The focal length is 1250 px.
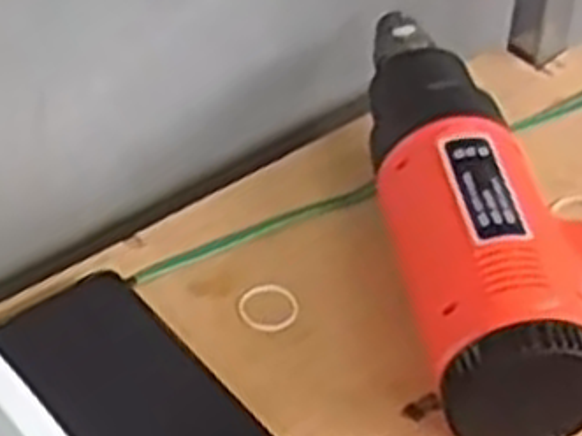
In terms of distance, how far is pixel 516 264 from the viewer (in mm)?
530

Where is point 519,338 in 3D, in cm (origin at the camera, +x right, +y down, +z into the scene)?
(9.0, 4.8, 50.0)

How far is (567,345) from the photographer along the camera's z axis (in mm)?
499

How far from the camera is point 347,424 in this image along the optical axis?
558mm

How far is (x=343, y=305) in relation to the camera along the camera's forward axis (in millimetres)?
612

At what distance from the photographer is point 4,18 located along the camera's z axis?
610 mm

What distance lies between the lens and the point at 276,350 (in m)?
0.59

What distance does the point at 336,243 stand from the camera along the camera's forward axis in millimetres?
645

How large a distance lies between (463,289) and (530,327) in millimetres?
38

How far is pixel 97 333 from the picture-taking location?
59.9 centimetres

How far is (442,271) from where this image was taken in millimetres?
546

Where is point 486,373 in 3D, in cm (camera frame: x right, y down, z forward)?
(7.9, 6.3, 51.0)

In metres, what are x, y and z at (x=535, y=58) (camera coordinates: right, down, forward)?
(0.146, -0.095, 0.770)
